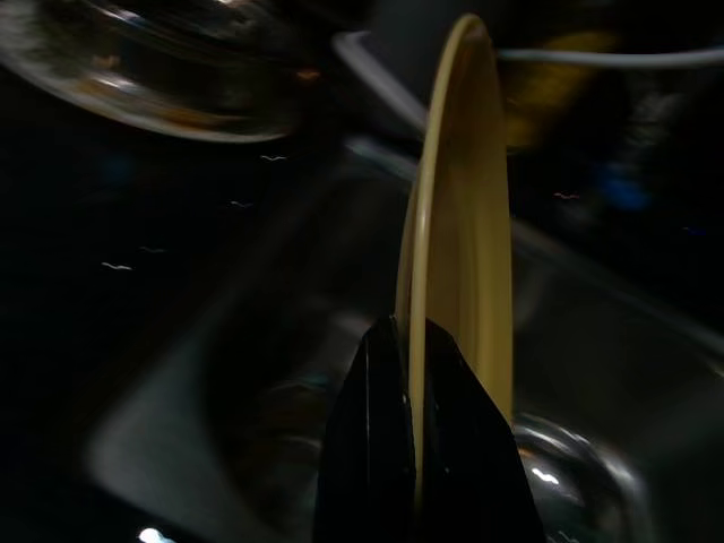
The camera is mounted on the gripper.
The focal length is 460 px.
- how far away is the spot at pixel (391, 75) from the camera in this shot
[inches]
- about 17.1 in
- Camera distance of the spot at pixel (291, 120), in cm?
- about 35.8 cm
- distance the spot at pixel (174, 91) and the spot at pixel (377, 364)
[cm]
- about 27.7 cm
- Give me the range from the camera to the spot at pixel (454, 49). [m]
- about 0.119 m
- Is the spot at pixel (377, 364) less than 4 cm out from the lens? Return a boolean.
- false
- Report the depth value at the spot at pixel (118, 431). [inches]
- about 5.8 in
